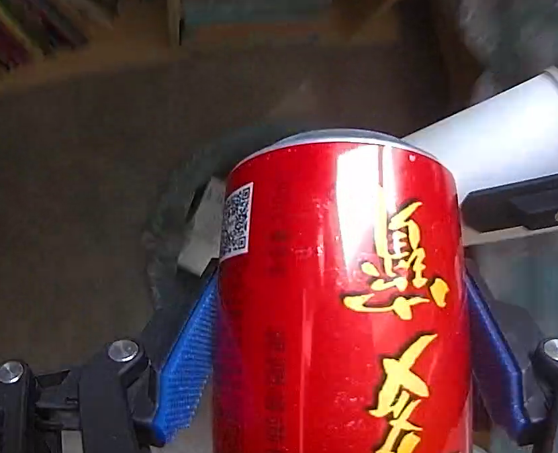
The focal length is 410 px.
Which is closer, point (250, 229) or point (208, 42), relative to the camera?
point (250, 229)

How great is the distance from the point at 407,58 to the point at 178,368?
27.96 inches

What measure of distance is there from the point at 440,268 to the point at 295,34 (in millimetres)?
588

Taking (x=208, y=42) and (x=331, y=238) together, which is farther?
(x=208, y=42)

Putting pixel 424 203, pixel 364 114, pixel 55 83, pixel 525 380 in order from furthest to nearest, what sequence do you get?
pixel 364 114 > pixel 55 83 > pixel 424 203 > pixel 525 380

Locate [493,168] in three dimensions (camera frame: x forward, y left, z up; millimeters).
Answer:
(135, -77, 20)

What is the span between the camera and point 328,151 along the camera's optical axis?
83mm

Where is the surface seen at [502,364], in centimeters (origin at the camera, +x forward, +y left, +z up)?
(6.9, -4.2, -2.8)

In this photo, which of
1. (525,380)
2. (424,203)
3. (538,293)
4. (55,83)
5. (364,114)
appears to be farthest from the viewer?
(364,114)

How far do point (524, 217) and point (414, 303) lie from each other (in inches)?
2.74

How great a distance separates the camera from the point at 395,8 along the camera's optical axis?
0.654 metres

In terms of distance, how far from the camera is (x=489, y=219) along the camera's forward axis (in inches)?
5.31

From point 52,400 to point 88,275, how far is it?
54.7 cm

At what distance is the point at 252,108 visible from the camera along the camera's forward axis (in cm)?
60.8

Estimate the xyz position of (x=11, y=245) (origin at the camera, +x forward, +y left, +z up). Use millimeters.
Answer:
(533, 404, -41)

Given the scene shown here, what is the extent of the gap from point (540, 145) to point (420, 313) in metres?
0.093

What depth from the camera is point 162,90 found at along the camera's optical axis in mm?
576

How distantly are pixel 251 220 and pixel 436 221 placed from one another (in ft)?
0.133

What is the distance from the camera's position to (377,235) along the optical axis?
3.13 inches

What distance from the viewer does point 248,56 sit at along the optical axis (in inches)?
23.69

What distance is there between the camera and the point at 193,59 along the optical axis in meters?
0.583

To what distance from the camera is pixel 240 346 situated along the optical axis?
8.4 cm
